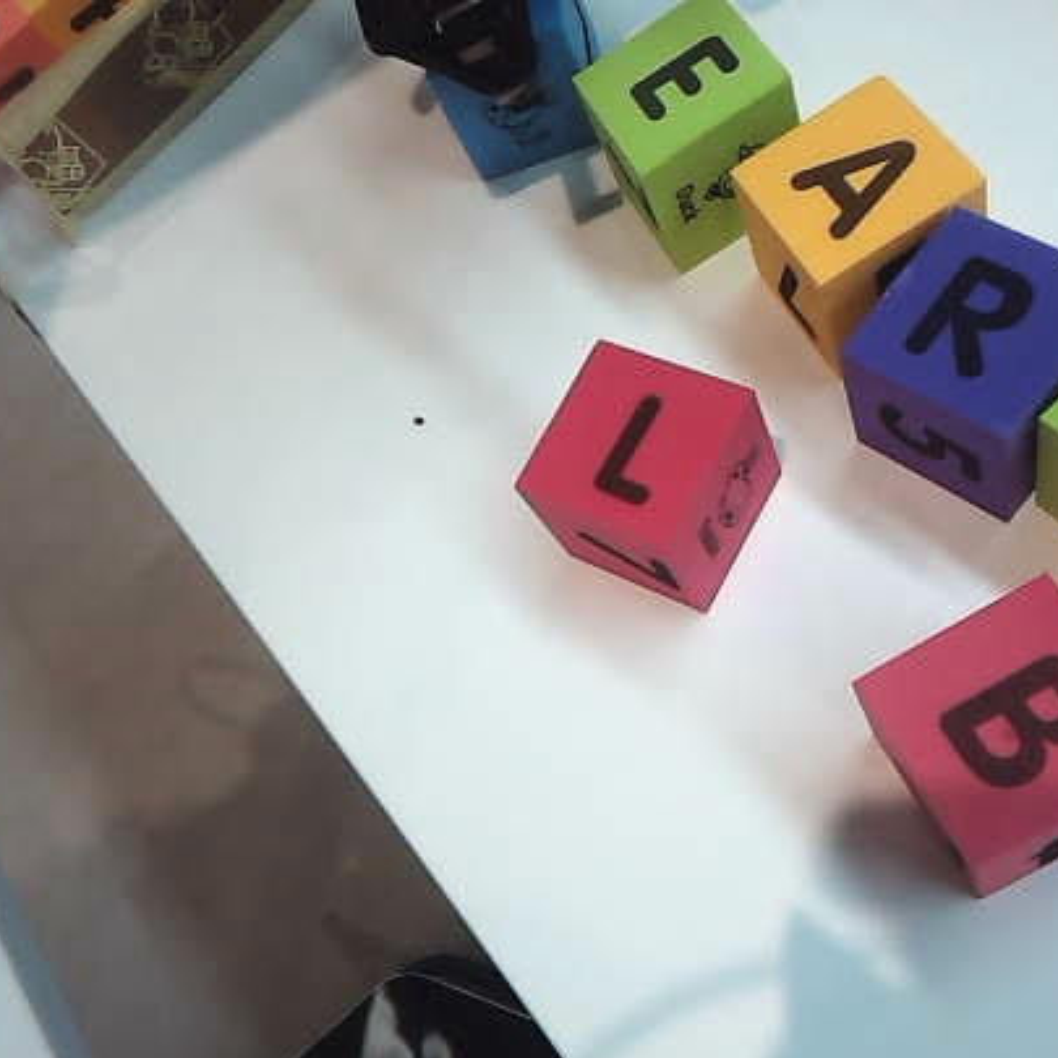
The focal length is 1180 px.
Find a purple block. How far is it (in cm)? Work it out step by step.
Position in the image: (993, 320)
Opposite edges: (910, 467), (1041, 244)
Size in pixels = √((1041 - 910)² + (467 - 244)²) = 259 px
Actual size ≈ 6.6 cm
Depth = focal length × actual size / size in pixels = 1180 × 6.6 / 259 = 30.1 cm
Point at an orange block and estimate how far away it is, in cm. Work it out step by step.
Position in the image: (842, 197)
Opposite edges: (781, 135), (902, 266)
Size in pixels = √((902 - 781)² + (266 - 135)²) = 178 px
Actual size ≈ 5.3 cm
Depth = focal length × actual size / size in pixels = 1180 × 5.3 / 178 = 35.1 cm
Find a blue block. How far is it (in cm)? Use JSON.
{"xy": [505, 137], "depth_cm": 42.6}
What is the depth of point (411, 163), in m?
0.46
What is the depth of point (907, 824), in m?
0.32
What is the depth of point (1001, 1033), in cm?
29.2
